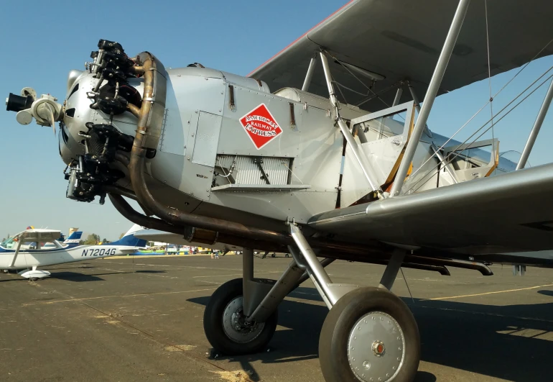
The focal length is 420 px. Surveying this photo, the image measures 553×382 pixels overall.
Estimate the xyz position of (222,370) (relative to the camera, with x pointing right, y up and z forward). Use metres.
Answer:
(-0.59, -1.94, 4.60)

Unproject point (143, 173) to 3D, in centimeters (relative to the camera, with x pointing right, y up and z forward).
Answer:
(-112, 15, 358)

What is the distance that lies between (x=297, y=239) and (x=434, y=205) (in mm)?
1374

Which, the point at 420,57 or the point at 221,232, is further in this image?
the point at 420,57

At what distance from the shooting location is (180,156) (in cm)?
390

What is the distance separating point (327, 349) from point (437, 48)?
3.84 meters

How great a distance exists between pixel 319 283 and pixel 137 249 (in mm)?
27840

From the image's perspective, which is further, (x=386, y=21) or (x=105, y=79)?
(x=386, y=21)

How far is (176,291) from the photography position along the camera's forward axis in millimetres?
13383

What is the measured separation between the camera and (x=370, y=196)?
4633mm

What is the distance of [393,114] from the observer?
4.76 meters

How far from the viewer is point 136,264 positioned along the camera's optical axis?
3478 centimetres

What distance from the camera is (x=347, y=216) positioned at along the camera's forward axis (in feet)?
13.1

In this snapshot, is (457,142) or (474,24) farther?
(457,142)

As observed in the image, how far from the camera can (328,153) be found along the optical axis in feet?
15.3

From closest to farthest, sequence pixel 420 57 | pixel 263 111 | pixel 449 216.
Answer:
pixel 449 216 → pixel 263 111 → pixel 420 57

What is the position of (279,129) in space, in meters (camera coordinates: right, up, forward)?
(0.03, 0.63, 4.39)

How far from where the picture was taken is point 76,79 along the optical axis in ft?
12.8

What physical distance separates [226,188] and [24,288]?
1399 cm

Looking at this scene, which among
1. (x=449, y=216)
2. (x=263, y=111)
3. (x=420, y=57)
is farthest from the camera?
(x=420, y=57)

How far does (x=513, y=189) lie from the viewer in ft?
9.56

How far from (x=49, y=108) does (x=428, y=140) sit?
4.36 metres

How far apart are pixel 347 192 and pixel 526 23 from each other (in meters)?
2.76
